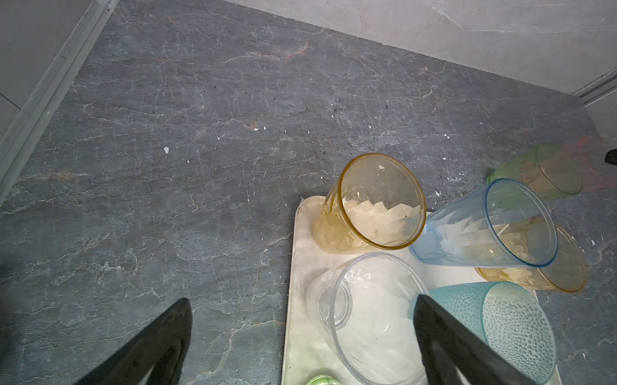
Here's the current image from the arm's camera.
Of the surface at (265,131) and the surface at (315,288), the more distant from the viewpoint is the surface at (265,131).
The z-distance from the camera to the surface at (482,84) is 534 mm.
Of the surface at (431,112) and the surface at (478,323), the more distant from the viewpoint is the surface at (431,112).
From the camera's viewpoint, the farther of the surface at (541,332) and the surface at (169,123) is the surface at (169,123).
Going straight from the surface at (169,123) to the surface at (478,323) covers 432 mm.
